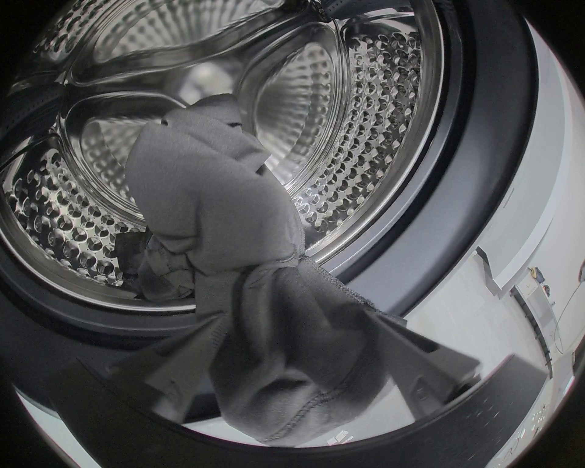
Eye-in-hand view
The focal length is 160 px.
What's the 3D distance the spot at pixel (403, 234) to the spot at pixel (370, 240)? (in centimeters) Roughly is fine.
3 centimeters

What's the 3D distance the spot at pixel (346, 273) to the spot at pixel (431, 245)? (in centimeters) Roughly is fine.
7 centimeters

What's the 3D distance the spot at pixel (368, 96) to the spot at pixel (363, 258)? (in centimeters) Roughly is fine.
29 centimeters

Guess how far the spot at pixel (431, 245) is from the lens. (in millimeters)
92 millimeters

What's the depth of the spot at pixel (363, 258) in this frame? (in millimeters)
121 millimeters

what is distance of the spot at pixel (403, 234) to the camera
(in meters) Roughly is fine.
0.11 meters

